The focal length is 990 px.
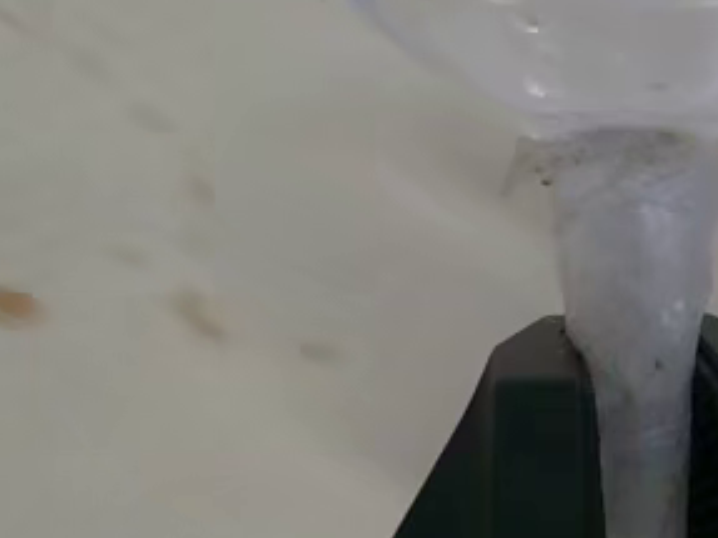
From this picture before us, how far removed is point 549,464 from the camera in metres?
0.067

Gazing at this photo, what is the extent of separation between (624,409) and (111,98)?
0.509 ft

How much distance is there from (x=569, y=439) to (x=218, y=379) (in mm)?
102

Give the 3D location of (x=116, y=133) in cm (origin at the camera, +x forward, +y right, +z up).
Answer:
(20.2, -4.6, 2.6)

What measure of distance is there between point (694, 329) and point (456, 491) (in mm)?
26

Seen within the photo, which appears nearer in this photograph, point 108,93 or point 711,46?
point 711,46

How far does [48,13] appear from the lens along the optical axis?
0.226 metres

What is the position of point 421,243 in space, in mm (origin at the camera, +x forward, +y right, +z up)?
(186, 12, 5)

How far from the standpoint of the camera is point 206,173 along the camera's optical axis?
19.7 cm

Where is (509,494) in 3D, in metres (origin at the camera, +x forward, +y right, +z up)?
(0.066, 0.010, -0.015)

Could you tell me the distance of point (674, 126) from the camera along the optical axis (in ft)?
0.288

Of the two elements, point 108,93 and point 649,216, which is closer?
point 649,216

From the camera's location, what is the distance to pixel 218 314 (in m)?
0.174

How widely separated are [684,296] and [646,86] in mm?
23

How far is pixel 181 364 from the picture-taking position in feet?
0.546

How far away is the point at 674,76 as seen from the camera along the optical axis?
0.301 ft

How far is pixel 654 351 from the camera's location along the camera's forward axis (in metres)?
0.078

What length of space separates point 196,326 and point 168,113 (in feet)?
0.181

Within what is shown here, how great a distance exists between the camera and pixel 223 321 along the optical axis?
0.173 metres

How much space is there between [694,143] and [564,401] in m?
0.029
